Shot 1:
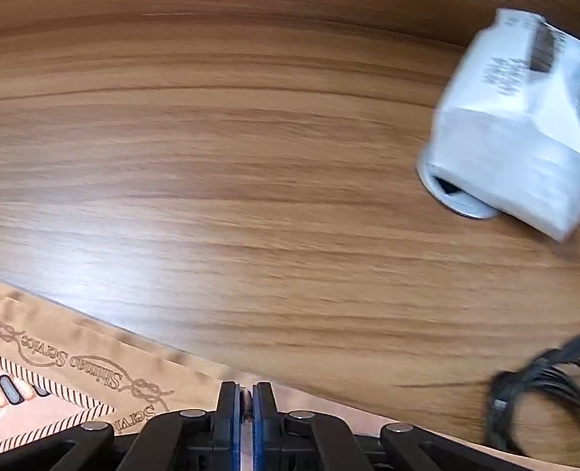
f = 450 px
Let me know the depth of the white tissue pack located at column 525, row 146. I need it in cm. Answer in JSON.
{"result_cm": 21.1}
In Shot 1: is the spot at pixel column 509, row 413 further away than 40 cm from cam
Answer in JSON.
{"result": false}
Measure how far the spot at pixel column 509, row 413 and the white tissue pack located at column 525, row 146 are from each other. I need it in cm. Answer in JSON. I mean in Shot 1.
{"result_cm": 13.2}
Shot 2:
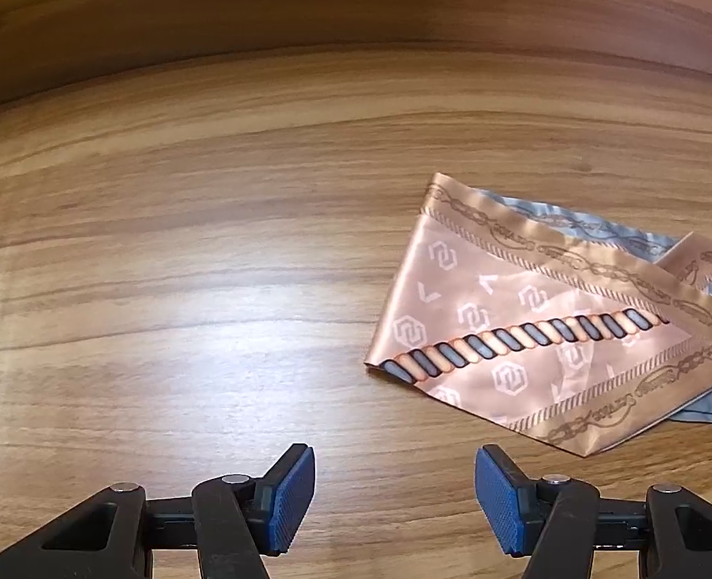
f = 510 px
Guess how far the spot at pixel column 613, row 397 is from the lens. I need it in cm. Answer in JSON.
{"result_cm": 24.3}
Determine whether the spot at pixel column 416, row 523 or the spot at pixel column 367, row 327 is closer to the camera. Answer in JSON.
{"result": "spot at pixel column 416, row 523"}
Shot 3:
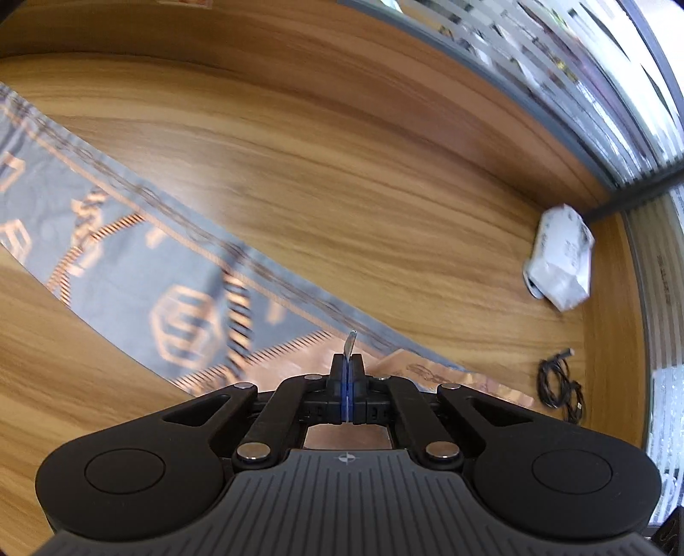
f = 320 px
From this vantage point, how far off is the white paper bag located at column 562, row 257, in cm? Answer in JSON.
{"result_cm": 37.1}
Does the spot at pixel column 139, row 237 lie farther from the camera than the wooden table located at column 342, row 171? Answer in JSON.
{"result": false}
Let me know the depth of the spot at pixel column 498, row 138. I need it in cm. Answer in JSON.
{"result_cm": 37.3}
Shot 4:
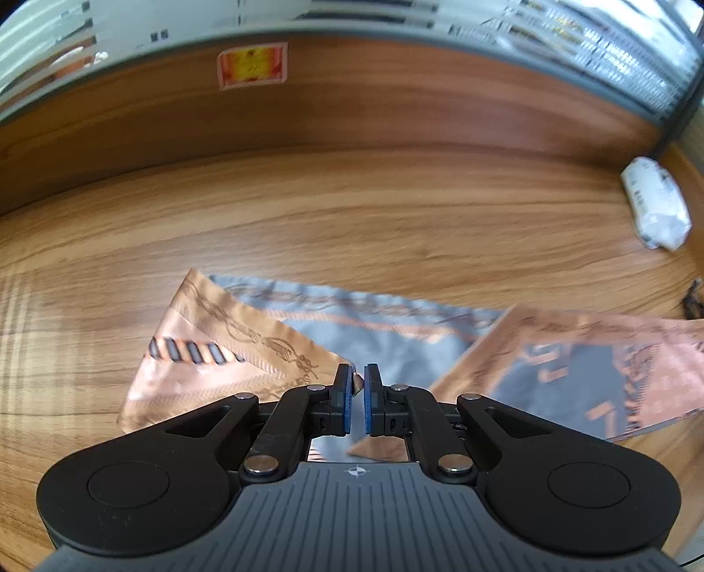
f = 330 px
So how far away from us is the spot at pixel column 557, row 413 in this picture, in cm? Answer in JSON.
{"result_cm": 22.5}
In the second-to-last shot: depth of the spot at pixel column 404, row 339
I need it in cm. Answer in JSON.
{"result_cm": 30.1}
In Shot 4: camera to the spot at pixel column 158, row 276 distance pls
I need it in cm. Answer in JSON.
{"result_cm": 23.9}
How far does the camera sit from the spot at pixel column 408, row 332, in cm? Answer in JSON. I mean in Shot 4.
{"result_cm": 24.6}
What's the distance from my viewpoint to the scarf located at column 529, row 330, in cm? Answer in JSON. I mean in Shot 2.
{"result_cm": 26.4}
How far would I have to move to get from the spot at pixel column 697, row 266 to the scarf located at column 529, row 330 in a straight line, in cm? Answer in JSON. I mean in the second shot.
{"result_cm": 14.1}
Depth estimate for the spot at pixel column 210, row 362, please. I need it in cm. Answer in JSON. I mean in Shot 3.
{"result_cm": 22.3}
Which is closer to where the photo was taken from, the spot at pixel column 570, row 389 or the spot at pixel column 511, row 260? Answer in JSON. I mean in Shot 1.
{"result": "spot at pixel column 570, row 389"}
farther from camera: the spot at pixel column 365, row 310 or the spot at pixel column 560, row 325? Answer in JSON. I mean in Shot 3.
{"result": "spot at pixel column 560, row 325"}
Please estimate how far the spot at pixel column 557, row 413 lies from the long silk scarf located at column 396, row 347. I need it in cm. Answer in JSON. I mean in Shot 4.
{"result_cm": 15.0}
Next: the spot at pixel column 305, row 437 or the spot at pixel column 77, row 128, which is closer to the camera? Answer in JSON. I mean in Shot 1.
{"result": "spot at pixel column 305, row 437"}
